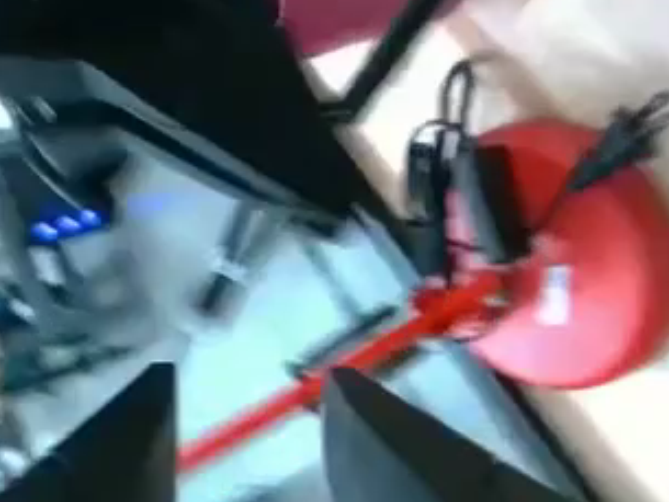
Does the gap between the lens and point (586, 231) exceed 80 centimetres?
Nope
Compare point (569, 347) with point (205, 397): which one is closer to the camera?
Point (569, 347)
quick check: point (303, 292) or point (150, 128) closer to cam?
Point (150, 128)
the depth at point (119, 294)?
369.2 centimetres
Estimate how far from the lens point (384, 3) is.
37.2 centimetres
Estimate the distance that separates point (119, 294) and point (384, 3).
354.0 centimetres
